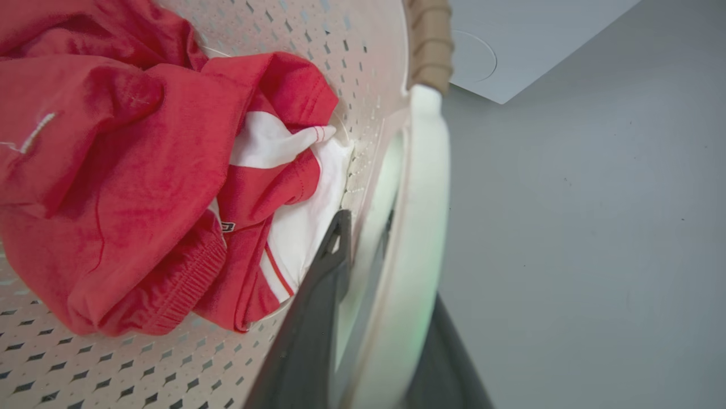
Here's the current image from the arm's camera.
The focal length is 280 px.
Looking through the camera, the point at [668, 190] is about 44.1 cm away.
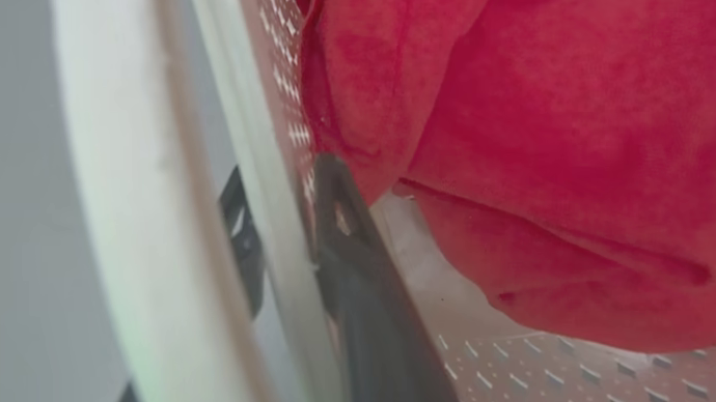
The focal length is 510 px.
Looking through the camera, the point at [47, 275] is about 45.6 cm away.
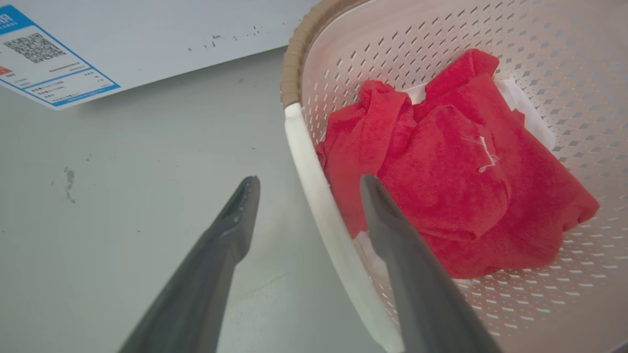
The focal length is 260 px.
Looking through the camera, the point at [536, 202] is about 21.7 cm away.
